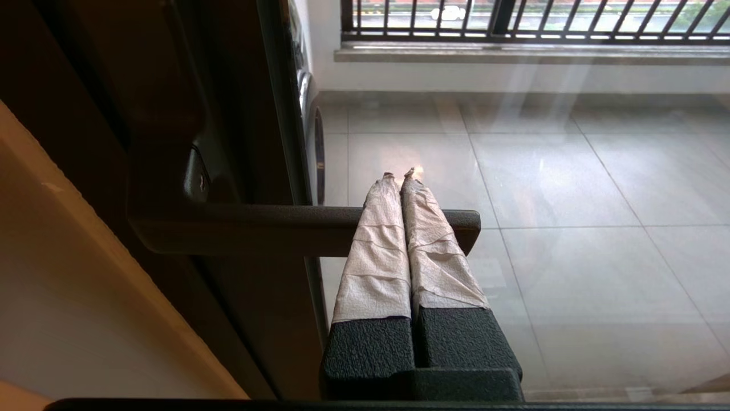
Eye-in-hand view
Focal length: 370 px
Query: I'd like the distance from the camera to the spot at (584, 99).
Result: 82.8in
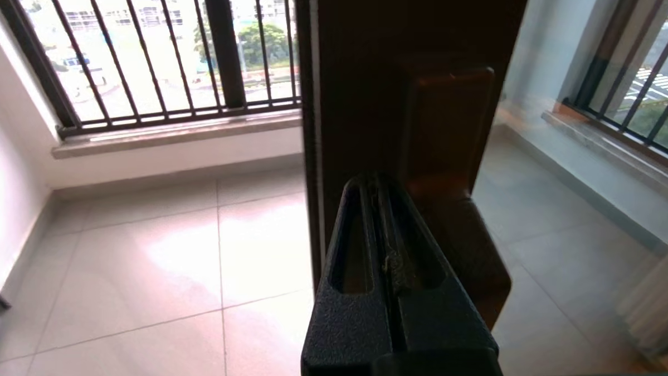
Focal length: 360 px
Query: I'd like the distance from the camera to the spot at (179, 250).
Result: 59.5in
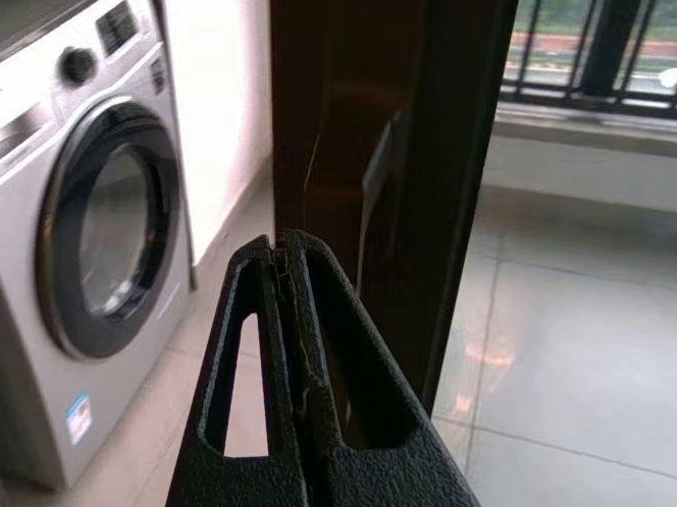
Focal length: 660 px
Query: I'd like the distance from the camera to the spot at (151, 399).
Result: 55.7in
